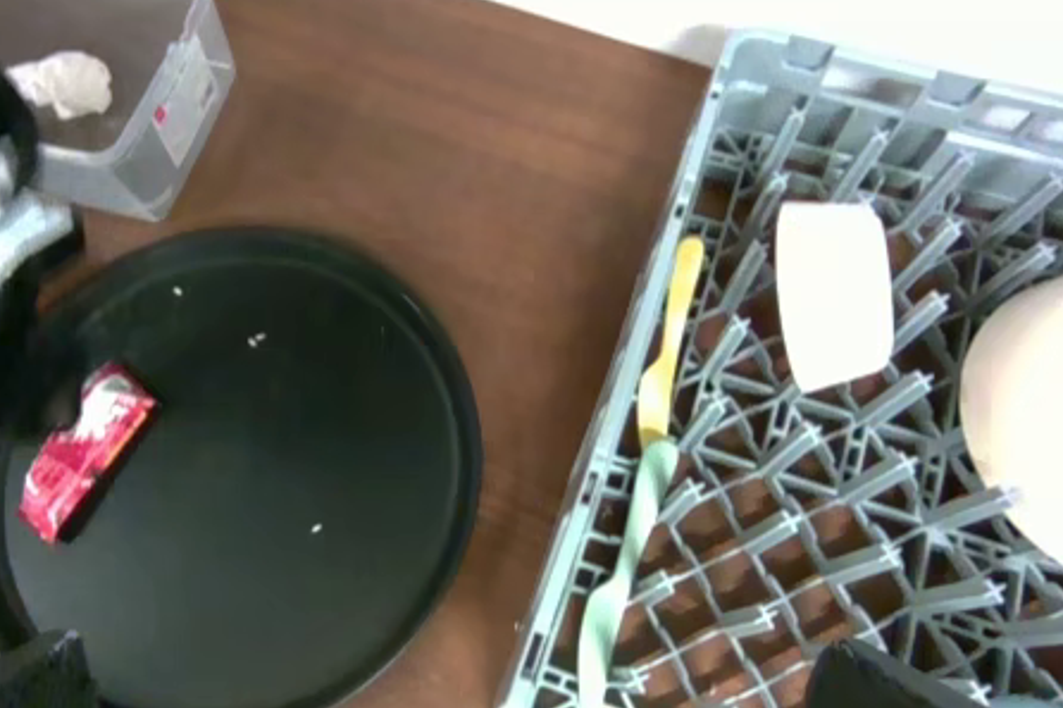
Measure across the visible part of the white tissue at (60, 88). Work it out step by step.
True size ≈ 5.0 cm
Edge pixels: (55, 55), (66, 118)
Size in pixels = √((66 − 55)² + (118 − 55)²) = 64 px
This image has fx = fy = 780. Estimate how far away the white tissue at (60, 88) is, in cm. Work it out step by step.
Depth = focal length × true size ÷ size in pixels = 780 × 5.0 ÷ 64 = 60.9 cm
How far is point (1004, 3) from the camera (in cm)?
49.3
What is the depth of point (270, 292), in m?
0.59
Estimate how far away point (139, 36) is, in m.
0.67
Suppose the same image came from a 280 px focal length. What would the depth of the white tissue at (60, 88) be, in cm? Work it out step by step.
Depth = focal length × true size ÷ size in pixels = 280 × 5.0 ÷ 64 = 21.9 cm
